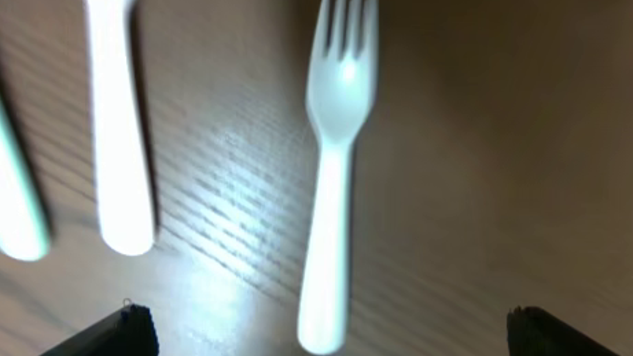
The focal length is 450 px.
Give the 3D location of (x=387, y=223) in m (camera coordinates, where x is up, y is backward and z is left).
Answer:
(-0.020, -0.201, -0.032)

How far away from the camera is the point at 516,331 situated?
0.09 meters

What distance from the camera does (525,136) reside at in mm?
188

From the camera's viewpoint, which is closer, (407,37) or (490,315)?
(407,37)

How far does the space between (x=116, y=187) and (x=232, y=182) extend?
5.1 centimetres

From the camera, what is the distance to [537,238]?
202mm

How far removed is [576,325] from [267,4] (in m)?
0.21

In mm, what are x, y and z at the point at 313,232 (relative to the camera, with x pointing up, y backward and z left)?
(-25, -201, 1)

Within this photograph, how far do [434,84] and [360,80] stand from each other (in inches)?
1.21

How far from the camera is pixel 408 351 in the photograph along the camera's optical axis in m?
0.22

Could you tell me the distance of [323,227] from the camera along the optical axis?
200 millimetres

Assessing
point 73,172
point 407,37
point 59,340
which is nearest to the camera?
point 407,37

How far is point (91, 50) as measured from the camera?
0.18m

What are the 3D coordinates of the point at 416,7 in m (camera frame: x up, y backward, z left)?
(0.067, -0.173, -0.039)

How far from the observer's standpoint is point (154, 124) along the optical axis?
18.9cm

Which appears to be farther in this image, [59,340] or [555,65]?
[59,340]

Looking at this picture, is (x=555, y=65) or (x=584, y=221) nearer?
(x=555, y=65)

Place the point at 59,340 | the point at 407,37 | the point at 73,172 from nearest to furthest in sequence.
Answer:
1. the point at 407,37
2. the point at 73,172
3. the point at 59,340

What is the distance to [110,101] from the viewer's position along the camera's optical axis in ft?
0.60

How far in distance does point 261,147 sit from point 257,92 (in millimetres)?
23

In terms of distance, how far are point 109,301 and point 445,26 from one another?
19.7cm

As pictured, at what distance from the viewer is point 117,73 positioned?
0.594 ft
